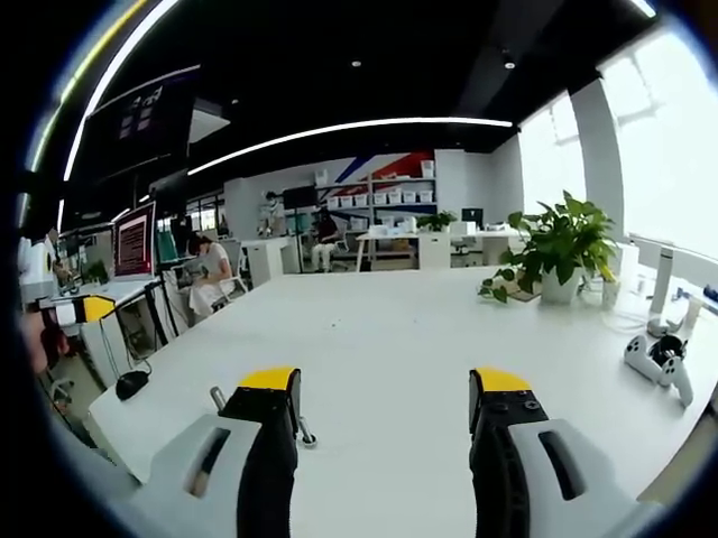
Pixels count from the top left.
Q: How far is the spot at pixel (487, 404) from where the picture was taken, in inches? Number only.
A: 2.8
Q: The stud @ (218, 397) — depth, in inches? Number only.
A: 10.0
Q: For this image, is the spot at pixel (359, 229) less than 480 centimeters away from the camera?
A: no
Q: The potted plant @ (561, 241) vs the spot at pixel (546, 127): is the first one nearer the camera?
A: yes
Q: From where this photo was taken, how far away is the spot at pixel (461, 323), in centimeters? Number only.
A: 58.8
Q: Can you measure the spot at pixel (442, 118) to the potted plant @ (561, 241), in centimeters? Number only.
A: 420.2
